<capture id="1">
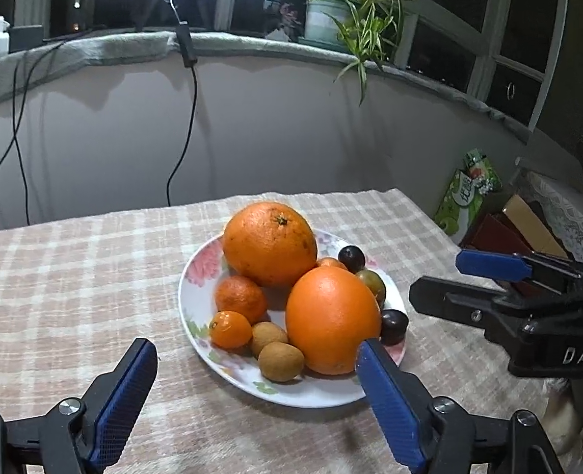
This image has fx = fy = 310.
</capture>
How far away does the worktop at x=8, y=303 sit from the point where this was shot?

184 millimeters

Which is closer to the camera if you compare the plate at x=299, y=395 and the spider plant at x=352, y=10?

the plate

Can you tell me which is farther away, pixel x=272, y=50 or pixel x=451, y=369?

pixel x=272, y=50

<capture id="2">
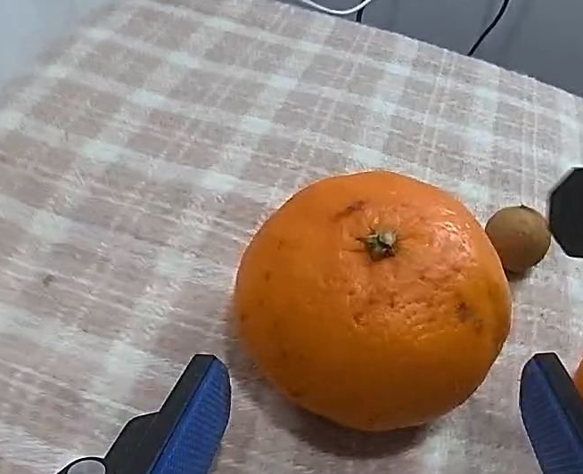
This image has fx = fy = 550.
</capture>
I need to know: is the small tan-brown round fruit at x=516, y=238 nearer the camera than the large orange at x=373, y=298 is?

no

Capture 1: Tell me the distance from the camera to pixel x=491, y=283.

340 millimeters

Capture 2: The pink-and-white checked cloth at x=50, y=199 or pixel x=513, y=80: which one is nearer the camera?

the pink-and-white checked cloth at x=50, y=199

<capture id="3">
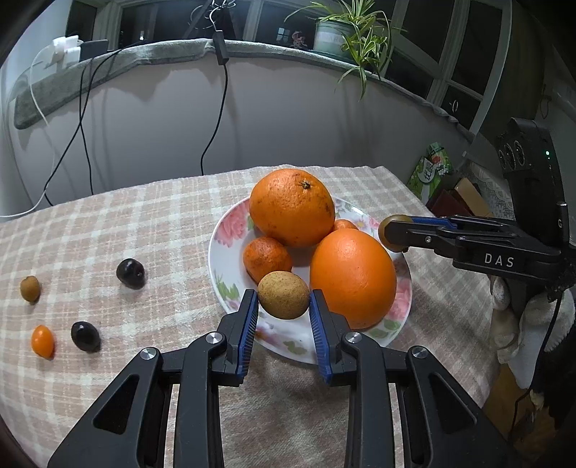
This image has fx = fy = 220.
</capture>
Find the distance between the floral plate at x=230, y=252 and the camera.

173 millimeters

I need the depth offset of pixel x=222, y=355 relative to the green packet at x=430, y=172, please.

-559 millimeters

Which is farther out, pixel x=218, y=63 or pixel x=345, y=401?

pixel x=218, y=63

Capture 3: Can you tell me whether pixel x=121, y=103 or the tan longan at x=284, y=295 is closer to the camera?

the tan longan at x=284, y=295

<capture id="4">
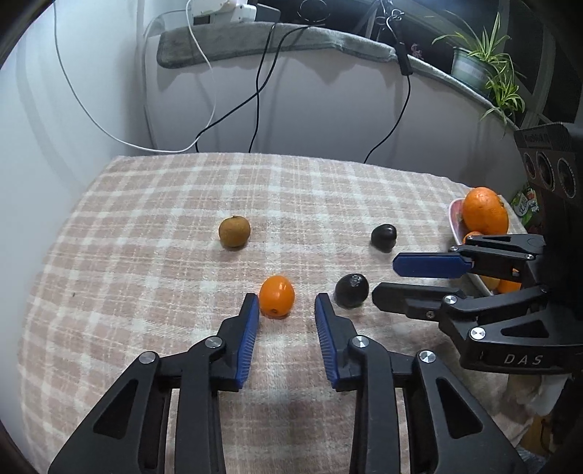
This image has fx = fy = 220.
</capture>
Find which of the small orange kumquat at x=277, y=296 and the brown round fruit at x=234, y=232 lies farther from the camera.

the brown round fruit

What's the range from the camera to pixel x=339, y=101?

361 millimeters

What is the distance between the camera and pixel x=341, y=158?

460 millimeters

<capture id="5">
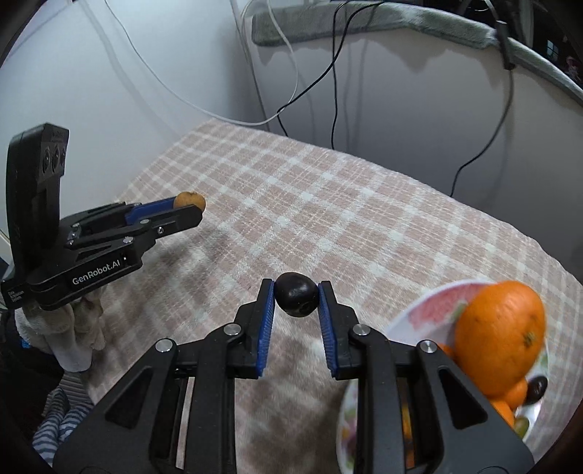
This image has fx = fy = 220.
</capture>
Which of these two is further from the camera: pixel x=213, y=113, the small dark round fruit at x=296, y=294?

pixel x=213, y=113

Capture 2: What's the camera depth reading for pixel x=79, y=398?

139 millimeters

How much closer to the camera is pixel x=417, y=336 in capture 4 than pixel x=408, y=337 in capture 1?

109 millimeters

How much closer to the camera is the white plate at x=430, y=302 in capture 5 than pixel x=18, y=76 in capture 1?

140 millimeters

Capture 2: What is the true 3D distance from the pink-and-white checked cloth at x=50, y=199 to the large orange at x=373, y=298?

128 millimeters

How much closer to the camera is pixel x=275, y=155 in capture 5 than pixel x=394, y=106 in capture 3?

190 millimeters

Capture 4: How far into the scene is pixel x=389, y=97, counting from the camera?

342 millimeters

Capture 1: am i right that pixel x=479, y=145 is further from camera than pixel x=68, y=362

yes

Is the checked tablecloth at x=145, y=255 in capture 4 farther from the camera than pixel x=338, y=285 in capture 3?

yes

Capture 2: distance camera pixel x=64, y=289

162 millimeters

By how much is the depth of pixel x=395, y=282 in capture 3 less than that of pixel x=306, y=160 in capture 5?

119 millimeters

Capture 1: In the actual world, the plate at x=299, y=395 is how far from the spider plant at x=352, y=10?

485 millimeters

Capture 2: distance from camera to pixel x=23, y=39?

232 millimeters

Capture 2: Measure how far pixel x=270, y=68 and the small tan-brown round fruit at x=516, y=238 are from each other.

142 millimeters

